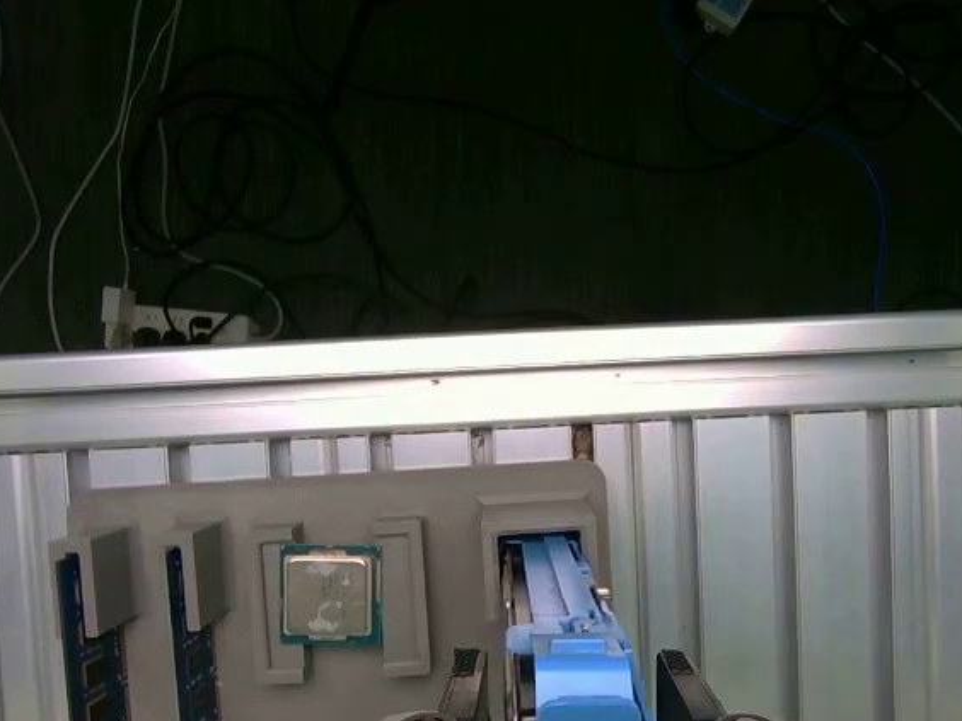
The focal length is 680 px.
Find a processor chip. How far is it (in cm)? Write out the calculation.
Position in the image: (330, 595)
Edge pixels: (280, 595), (379, 595)
Size in the image = 379 − 280 = 99 px
Actual size ≈ 3.6 cm
Depth = focal length × actual size / size in the image = 680 × 3.6 / 99 = 24.7 cm
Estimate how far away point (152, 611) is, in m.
0.258
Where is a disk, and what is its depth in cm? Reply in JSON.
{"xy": [563, 595], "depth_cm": 16.0}
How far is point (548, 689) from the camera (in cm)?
11.3
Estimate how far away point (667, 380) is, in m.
0.269
